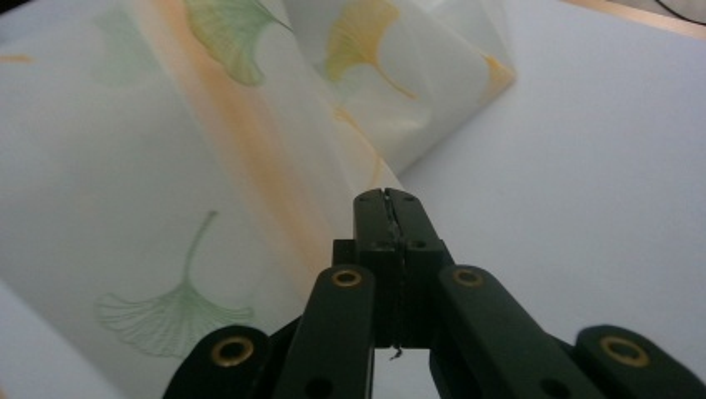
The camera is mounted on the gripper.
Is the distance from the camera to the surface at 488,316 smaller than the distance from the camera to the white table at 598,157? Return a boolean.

true

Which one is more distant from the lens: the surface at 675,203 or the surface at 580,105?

The surface at 580,105 is farther.

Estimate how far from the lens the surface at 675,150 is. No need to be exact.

The surface at 675,150 sits about 26 centimeters away.

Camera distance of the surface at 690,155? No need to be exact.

Roughly 25 centimeters from the viewpoint.

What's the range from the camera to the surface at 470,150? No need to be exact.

Roughly 26 centimeters from the viewpoint.

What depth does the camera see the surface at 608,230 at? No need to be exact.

Around 23 centimeters.

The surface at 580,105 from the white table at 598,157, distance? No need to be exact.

I'd say 5 centimeters.

